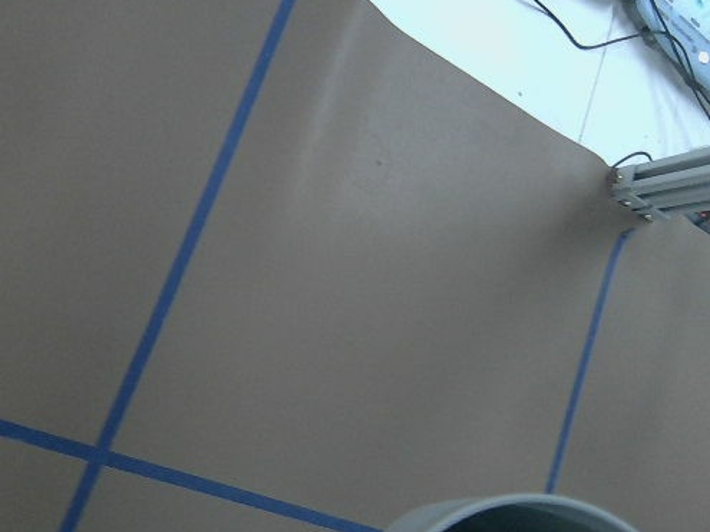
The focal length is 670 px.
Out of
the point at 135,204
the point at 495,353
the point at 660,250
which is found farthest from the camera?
the point at 660,250

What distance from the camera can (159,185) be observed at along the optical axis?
0.466 metres

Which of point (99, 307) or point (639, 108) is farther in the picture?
point (639, 108)

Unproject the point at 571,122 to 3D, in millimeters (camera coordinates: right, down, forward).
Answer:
(254, -168, 806)

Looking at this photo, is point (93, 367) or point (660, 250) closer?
point (93, 367)

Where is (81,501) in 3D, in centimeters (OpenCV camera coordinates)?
(-18.0, 15.5, 42.5)

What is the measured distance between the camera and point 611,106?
2.760 feet

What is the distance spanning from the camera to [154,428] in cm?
45.1

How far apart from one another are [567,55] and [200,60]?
49.5cm

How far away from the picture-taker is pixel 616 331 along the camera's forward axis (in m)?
0.672

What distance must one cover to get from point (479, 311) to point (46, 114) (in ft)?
1.239

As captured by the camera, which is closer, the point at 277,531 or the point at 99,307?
the point at 99,307

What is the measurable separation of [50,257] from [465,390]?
1.151ft

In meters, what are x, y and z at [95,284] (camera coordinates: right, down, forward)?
(-0.174, 0.012, 0.440)

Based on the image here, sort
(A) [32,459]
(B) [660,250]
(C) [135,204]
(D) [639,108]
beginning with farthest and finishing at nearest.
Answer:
(D) [639,108] → (B) [660,250] → (C) [135,204] → (A) [32,459]

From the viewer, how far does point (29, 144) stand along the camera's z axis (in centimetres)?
42.7

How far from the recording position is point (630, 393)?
2.222 feet

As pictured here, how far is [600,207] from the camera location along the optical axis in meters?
0.672

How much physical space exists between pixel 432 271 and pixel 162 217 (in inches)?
9.09

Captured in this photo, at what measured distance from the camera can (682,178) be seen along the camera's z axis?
2.001 ft

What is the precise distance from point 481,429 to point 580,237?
0.699 ft

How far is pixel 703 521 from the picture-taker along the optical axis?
0.720 m

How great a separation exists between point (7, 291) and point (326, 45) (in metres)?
0.302
